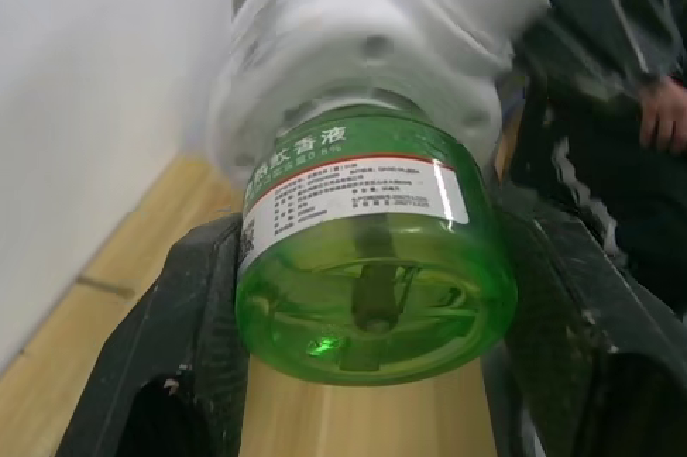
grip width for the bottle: 1.4 inches
